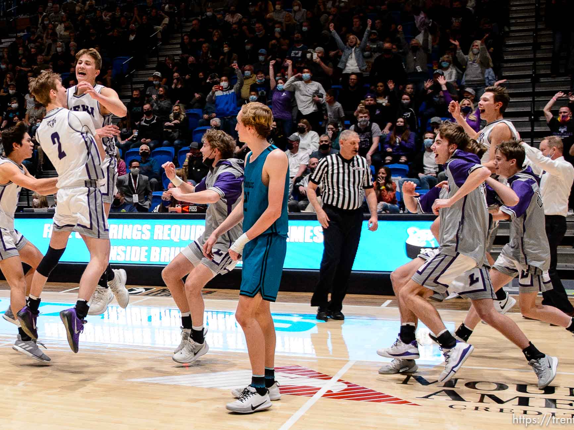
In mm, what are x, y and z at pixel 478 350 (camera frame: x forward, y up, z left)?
(5460, -1222, -1724)

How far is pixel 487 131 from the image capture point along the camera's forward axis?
521cm

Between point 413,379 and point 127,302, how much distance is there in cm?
278

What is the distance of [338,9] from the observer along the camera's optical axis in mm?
14257

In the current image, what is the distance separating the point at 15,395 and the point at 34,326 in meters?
0.75

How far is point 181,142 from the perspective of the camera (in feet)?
43.0

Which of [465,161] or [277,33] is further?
[277,33]

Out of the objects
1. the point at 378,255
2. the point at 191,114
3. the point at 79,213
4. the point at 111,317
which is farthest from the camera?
the point at 191,114

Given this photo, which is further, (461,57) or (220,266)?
(461,57)

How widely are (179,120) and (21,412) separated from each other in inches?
398

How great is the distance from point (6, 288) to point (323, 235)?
5.08m

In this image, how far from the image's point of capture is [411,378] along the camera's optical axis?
4.56 metres

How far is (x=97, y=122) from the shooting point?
5.47 m

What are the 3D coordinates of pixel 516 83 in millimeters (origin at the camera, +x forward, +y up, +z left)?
(12534, 2712, -4747)

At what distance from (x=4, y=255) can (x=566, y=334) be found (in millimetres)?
5393

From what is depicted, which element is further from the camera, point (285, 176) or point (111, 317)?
point (111, 317)

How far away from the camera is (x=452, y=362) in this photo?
4.18 m

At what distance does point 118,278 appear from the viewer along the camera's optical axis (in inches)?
226

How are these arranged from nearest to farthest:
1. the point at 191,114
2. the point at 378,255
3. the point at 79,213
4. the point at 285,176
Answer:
the point at 285,176 → the point at 79,213 → the point at 378,255 → the point at 191,114

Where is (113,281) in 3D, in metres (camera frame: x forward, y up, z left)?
(5.72, -0.63, 1.63)

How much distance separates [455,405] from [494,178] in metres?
2.25

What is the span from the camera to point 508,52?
13323 millimetres

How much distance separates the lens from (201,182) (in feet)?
16.9
